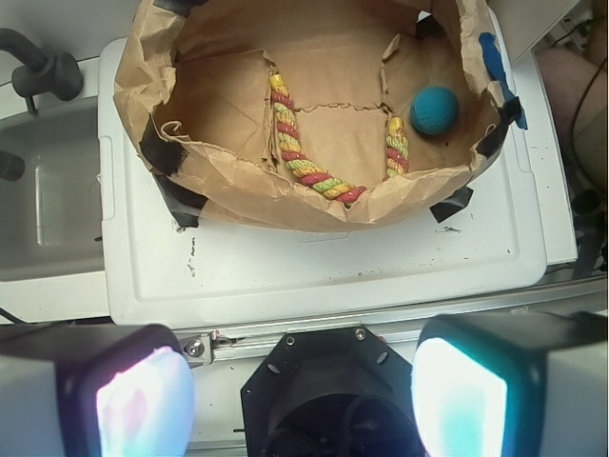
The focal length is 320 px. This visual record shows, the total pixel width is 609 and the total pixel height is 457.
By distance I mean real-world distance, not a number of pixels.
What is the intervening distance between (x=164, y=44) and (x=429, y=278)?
279 millimetres

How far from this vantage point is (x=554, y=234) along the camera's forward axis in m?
0.285

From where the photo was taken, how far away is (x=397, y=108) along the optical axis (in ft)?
0.946

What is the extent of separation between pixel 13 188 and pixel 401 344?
433 millimetres

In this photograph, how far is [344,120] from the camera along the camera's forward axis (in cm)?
29.0

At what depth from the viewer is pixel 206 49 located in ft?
0.972

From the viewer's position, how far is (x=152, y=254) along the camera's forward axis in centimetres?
29.2

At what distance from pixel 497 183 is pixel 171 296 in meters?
0.323

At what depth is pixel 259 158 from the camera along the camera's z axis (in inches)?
11.19

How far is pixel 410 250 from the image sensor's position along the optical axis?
0.927 ft

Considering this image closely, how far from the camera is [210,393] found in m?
0.279

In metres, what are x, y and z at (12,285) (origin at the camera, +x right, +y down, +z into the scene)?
(-0.290, 0.055, 0.305)

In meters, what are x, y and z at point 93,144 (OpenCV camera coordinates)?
(-0.205, -0.093, 0.318)

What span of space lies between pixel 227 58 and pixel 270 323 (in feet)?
0.832

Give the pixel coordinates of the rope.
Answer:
(287, 143)
